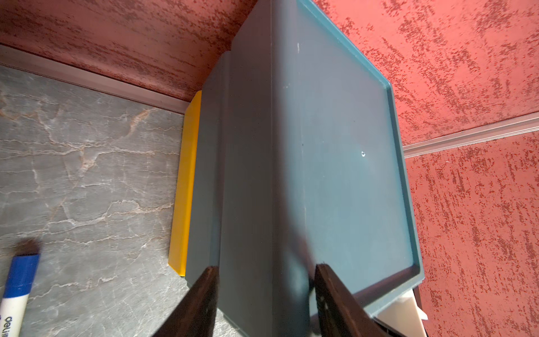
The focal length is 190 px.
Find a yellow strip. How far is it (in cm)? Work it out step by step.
Location: (176, 252)
Endpoints: (176, 272), (192, 99)
Size in pixels = √((192 - 176)² + (272 - 99)²) = 174 px
Actual size ≈ 20.0 cm
Depth = focal length × actual size / size in pixels = 190 × 20.0 / 174 = 21.8 cm
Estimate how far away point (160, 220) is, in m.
0.252
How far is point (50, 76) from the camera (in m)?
0.213
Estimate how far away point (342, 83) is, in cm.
15.5
